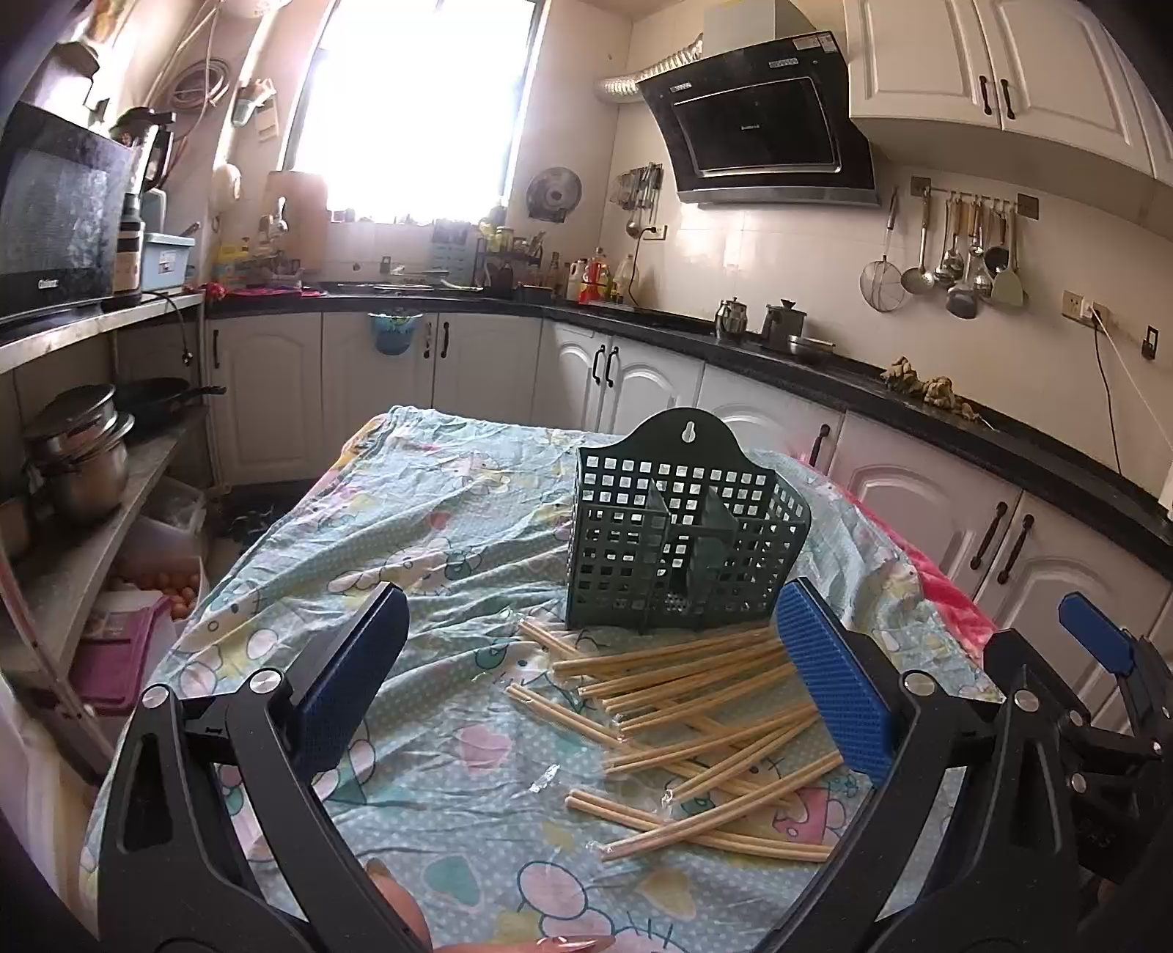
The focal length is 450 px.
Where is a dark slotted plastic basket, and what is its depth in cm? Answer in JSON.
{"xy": [690, 534], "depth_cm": 30.9}
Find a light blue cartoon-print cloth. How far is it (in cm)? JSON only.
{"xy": [449, 786], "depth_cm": 19.0}
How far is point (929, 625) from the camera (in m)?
0.361
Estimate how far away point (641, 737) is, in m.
0.238
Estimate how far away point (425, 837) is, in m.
0.156
